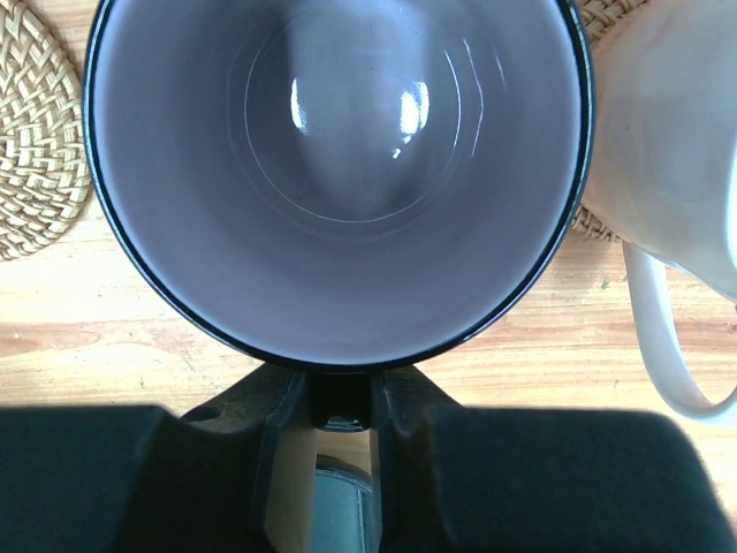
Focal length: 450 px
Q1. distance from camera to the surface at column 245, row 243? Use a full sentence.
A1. The distance from the camera to the surface at column 245, row 243 is 4.4 inches.

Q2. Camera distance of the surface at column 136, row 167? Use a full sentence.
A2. Looking through the camera, the surface at column 136, row 167 is about 3.4 inches away.

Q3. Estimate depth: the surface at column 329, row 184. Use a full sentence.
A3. The surface at column 329, row 184 is at a depth of 5.9 inches.

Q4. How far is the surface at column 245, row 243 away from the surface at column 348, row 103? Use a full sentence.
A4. Measured point to point, the surface at column 245, row 243 and the surface at column 348, row 103 are 2.4 inches apart.

